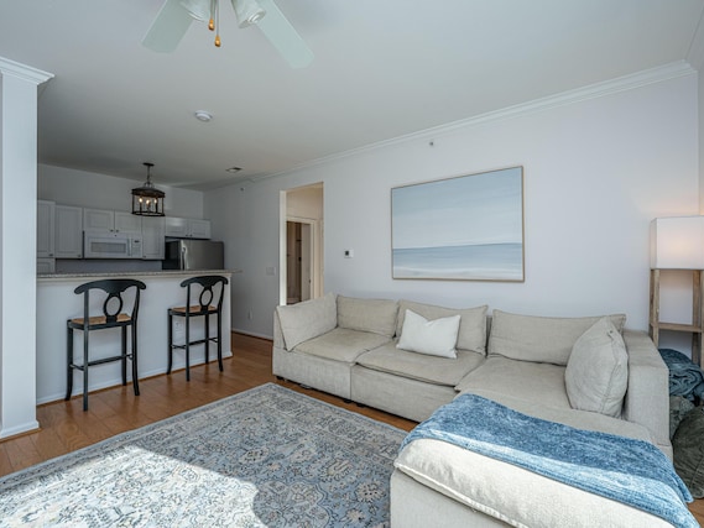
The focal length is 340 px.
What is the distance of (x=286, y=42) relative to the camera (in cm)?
177

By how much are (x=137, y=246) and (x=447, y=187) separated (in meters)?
4.82

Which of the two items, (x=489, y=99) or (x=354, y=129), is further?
(x=354, y=129)

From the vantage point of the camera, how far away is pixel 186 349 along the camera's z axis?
358 cm

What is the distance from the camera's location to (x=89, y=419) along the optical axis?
267cm

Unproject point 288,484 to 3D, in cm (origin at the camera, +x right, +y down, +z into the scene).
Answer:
(-34, 120, 186)

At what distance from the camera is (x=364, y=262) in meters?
4.09

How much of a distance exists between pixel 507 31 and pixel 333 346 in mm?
2643

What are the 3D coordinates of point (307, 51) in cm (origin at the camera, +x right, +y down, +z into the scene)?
(-23, -112, 180)

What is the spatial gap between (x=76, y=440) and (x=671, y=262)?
13.3 feet

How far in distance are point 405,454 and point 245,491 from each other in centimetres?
101

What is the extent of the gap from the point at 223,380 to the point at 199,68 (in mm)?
2805

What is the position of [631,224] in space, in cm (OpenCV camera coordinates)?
(209, -30, 247)

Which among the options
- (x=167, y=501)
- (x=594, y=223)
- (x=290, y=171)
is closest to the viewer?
(x=167, y=501)

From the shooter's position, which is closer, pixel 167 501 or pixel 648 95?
pixel 167 501

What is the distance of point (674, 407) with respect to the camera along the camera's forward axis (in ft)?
6.23

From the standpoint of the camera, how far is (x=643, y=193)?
2.42 metres

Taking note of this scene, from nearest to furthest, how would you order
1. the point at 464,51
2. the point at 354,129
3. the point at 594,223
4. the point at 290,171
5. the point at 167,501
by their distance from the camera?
the point at 167,501, the point at 464,51, the point at 594,223, the point at 354,129, the point at 290,171

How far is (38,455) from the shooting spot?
2.19m

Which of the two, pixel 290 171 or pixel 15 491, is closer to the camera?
pixel 15 491

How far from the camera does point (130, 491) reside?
182 cm

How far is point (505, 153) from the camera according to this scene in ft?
9.90

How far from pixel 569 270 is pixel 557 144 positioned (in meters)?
1.05
